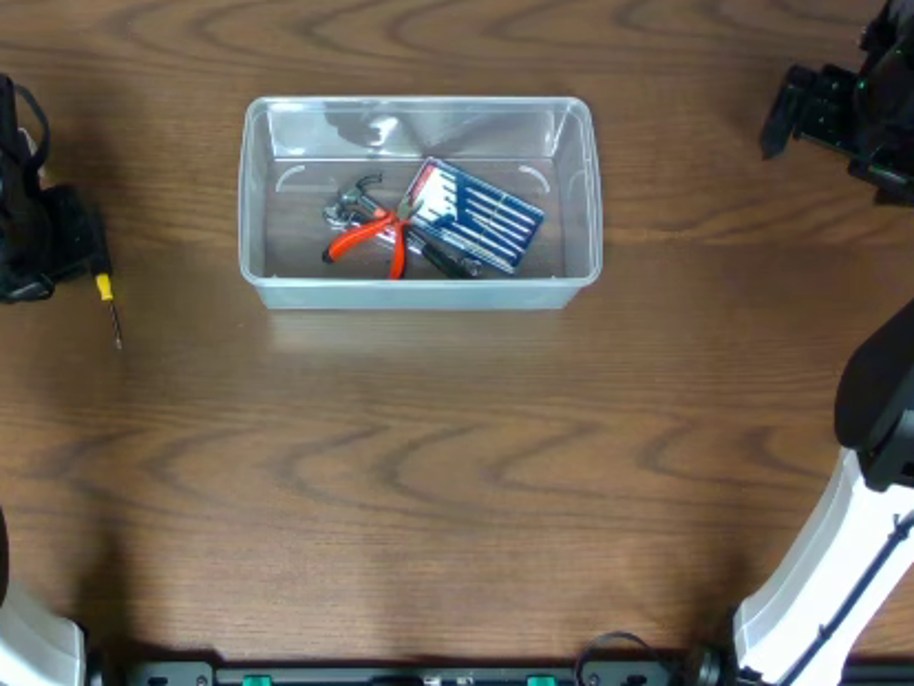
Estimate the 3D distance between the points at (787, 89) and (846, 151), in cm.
7.2
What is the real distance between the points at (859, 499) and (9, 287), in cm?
60.5
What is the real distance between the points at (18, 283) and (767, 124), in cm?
59.7
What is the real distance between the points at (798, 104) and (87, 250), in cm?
56.4
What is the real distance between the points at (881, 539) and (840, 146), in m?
0.31
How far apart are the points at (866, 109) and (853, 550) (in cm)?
31.5
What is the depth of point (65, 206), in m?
0.80
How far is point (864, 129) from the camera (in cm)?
72.3
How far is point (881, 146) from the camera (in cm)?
72.8
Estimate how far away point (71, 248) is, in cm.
79.0
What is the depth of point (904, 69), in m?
0.66
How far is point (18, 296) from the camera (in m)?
0.80
